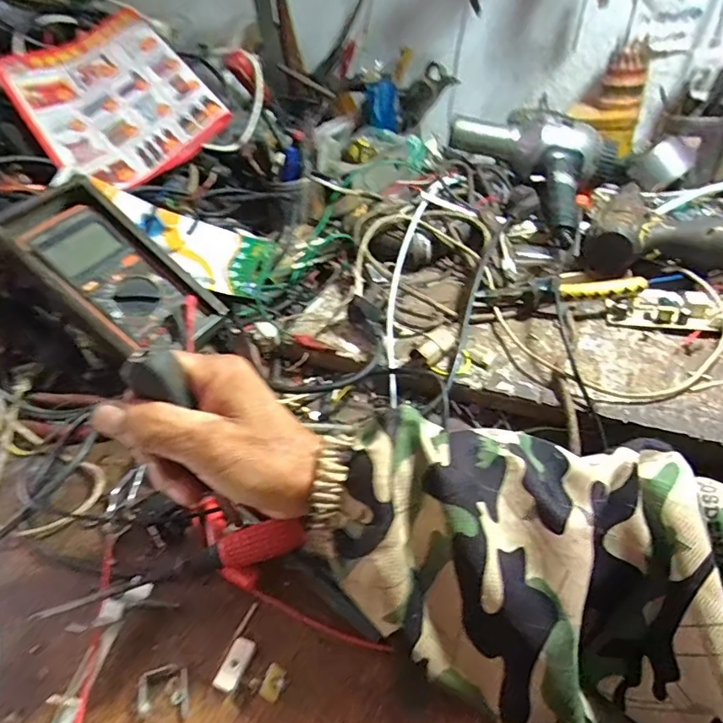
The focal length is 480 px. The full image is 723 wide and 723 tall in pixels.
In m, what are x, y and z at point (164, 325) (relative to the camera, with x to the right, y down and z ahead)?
(-0.194, -0.035, 0.468)

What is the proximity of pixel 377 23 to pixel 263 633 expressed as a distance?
90.4 centimetres

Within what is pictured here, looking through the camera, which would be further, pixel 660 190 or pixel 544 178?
pixel 660 190

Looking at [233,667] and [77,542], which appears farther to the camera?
[77,542]

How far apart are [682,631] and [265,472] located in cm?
22.5

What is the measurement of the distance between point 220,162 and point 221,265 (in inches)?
9.20

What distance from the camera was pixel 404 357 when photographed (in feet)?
1.441

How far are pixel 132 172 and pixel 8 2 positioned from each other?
1.415ft

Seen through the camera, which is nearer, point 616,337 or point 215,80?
point 616,337

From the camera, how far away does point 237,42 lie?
2.491ft

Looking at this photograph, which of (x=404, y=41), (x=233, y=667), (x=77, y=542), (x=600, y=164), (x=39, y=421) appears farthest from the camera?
(x=404, y=41)

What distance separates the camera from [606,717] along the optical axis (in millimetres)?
281

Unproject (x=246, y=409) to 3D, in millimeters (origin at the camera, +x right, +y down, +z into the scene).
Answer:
(-62, 26, 257)

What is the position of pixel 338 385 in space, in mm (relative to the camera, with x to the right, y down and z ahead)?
(-20, 21, 417)

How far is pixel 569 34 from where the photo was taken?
72.5 cm

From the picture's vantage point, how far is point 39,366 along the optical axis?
0.480 metres

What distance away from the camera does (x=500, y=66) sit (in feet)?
2.523

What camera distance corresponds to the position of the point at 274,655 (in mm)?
284

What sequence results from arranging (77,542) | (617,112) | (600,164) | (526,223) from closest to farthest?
(77,542) < (526,223) < (600,164) < (617,112)

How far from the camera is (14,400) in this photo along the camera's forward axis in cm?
44.6

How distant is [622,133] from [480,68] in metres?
0.252

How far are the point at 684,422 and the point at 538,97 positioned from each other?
0.673 m

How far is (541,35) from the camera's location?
74.7 centimetres
